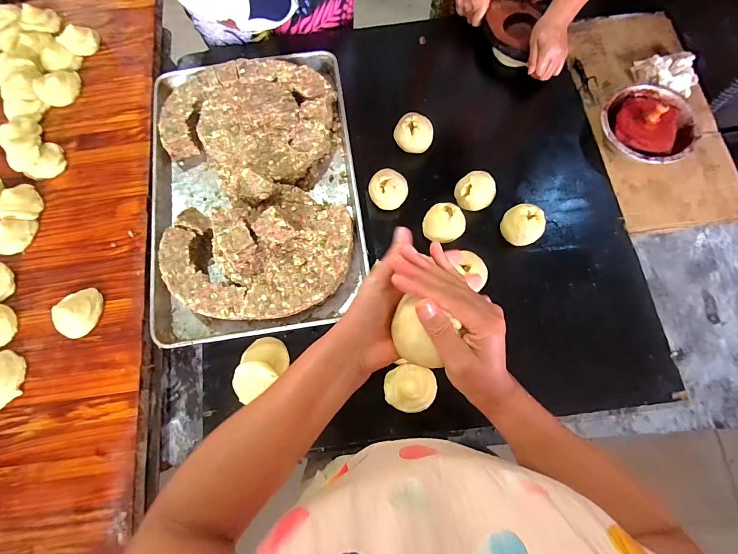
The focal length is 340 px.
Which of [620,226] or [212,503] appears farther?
[620,226]

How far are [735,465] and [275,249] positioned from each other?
1.717m

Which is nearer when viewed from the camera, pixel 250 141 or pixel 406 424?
pixel 406 424

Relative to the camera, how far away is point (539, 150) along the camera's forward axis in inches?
29.79

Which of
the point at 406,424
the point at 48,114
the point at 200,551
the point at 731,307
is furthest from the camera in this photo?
the point at 48,114

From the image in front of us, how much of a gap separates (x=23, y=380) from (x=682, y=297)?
1.226 meters

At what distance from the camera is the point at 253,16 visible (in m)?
0.705

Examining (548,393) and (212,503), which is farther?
(548,393)

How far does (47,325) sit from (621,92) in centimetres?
121.6

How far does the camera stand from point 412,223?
69.8 cm

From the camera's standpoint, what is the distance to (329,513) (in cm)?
25.5

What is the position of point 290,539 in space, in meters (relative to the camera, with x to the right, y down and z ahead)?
(-0.056, 0.189, 0.242)

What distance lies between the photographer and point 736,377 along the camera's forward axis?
61.9 centimetres

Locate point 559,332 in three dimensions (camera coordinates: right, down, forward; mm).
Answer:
(354, 104, 639)

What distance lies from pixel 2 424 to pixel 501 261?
3.099ft

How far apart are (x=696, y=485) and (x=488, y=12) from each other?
163.2 cm

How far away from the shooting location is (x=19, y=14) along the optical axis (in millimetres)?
790

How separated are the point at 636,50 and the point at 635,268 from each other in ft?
1.782

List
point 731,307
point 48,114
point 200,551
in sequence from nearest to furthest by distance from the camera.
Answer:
point 200,551, point 731,307, point 48,114

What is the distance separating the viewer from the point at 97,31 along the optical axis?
77.8 centimetres

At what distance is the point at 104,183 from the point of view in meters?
0.694

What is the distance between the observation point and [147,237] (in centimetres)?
65.7

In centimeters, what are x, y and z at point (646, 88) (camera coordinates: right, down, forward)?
(57.6, -39.1, 71.4)
